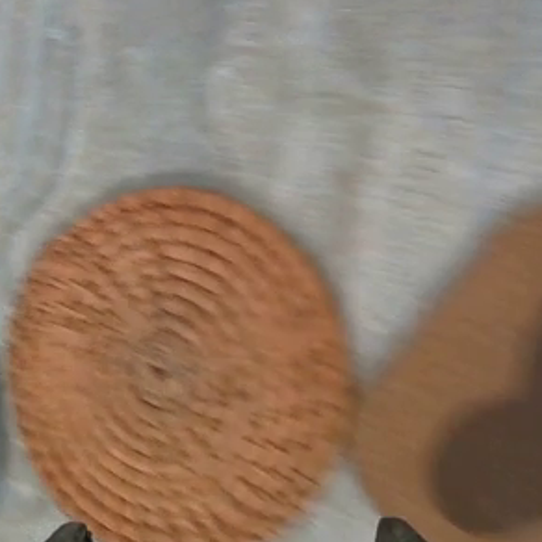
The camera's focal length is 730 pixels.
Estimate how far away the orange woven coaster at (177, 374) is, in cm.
20.5
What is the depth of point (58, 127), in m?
0.22
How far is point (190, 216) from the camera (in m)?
0.20
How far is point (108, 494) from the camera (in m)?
0.21
